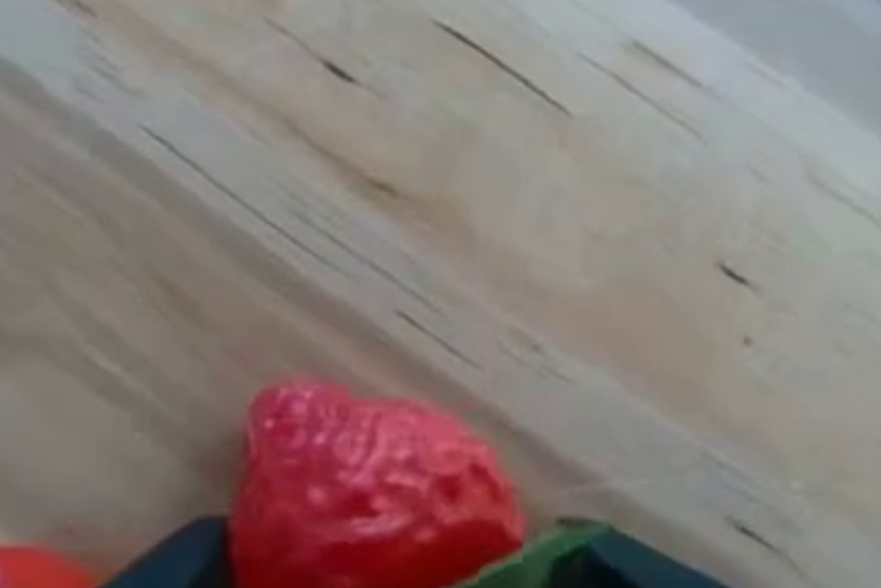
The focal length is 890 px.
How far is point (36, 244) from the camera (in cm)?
11.4
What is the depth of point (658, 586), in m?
0.083
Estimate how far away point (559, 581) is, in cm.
10.4
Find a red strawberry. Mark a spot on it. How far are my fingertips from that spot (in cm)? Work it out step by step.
Where the fingertips would meet: pixel (404, 555), depth: about 10.9 cm
Red strawberry: pixel (373, 512), depth: about 9.6 cm
Ahead = object depth - fingertip depth = 9.6 - 10.9 = -1.3 cm
Right of the fingertips: about -0.5 cm
Down from the fingertips: about -0.7 cm
Total distance = sqrt(ahead^2 + right^2 + down^2) = sqrt((-1.3)^2 + (-0.5)^2 + (-0.7)^2) = 1.6 cm
